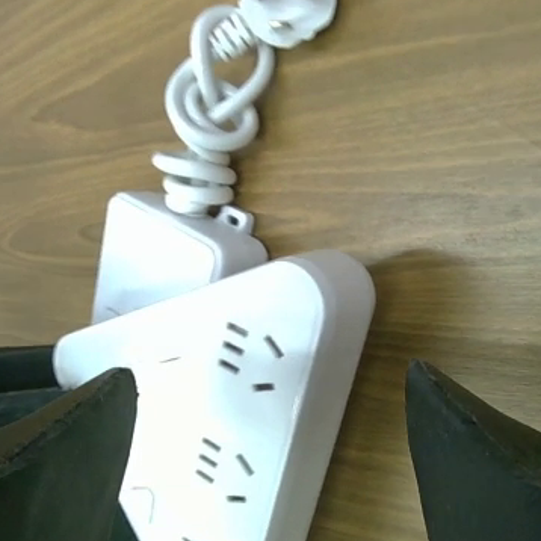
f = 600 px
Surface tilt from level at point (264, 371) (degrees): 8°
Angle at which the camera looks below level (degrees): 46°
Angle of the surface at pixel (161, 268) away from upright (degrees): 87°
